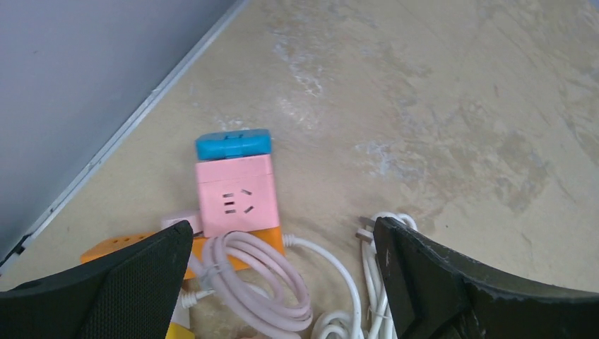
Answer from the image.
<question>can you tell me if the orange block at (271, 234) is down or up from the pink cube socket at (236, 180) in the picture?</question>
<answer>down</answer>
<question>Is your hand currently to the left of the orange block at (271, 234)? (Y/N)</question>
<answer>N</answer>
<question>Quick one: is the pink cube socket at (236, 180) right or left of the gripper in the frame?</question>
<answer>left</answer>
